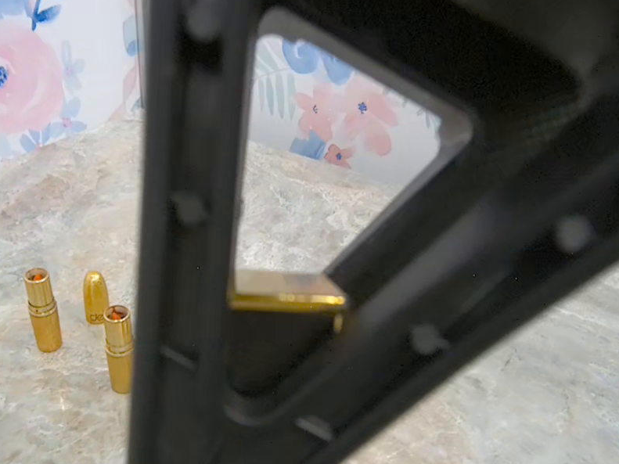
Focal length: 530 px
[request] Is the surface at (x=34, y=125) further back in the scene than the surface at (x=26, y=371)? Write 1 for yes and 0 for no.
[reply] 1
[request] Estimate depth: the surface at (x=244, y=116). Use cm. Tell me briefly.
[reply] Depth: 4.8 cm.
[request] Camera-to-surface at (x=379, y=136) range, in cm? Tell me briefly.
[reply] Around 71.5 cm.
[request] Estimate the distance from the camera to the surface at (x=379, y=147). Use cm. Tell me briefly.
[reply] Estimated at 71.9 cm.
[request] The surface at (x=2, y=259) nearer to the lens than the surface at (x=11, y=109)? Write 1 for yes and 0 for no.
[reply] 1
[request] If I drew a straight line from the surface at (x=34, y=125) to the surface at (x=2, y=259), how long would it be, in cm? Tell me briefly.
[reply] 26.4 cm
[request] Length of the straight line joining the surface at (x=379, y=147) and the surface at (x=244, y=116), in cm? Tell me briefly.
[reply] approx 68.3 cm
